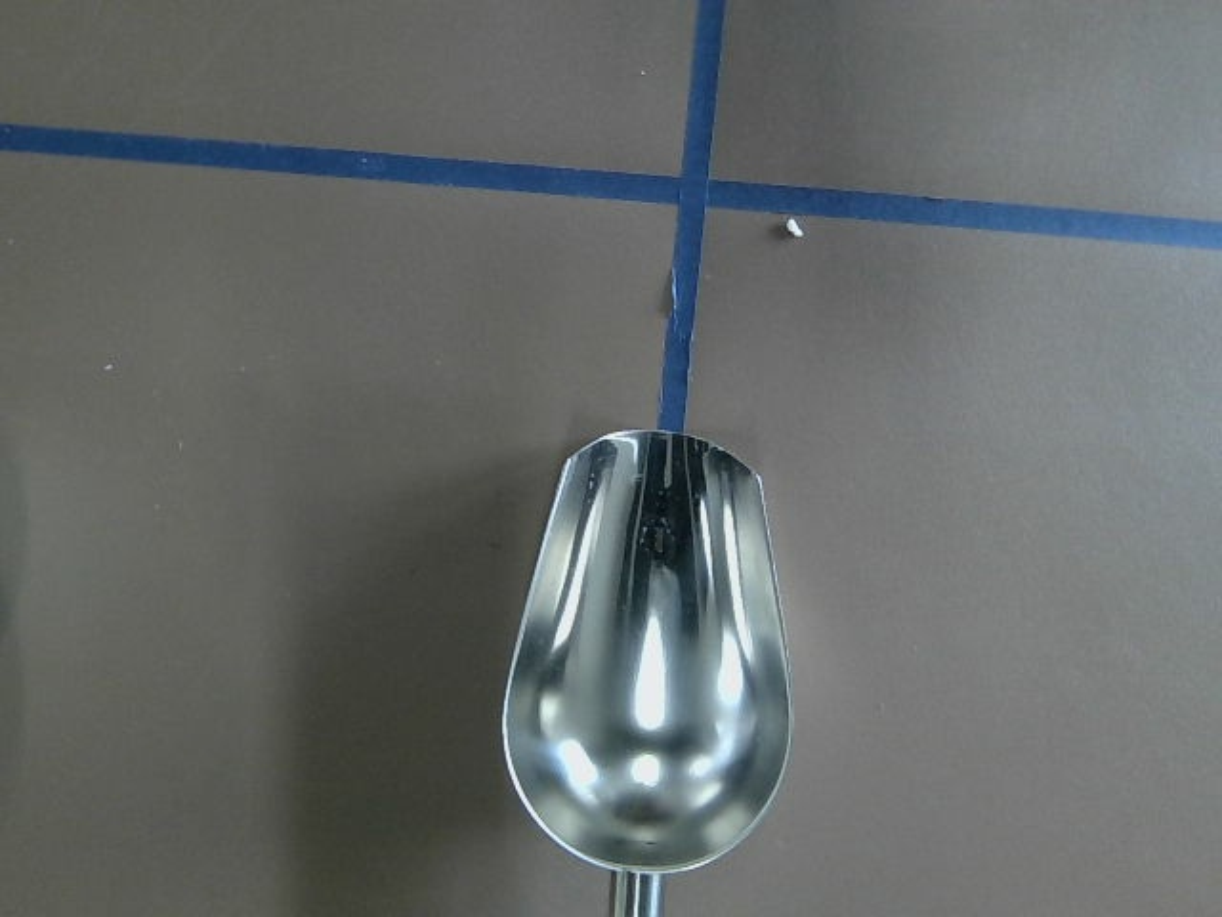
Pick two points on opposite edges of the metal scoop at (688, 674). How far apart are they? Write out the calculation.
Actual size ≈ 9.8 cm
Opposite edges: (510, 674), (787, 674)
Size in pixels = 787 - 510 = 277 px
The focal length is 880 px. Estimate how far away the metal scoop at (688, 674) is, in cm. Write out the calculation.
Distance from the camera = focal length · actual size / size in pixels = 880 · 9.8 / 277 = 31.1 cm
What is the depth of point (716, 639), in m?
0.311
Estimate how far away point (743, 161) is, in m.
0.325
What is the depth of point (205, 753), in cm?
34.2
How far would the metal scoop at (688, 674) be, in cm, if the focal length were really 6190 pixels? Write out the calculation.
Distance from the camera = focal length · actual size / size in pixels = 6190 · 9.8 / 277 = 219.0 cm
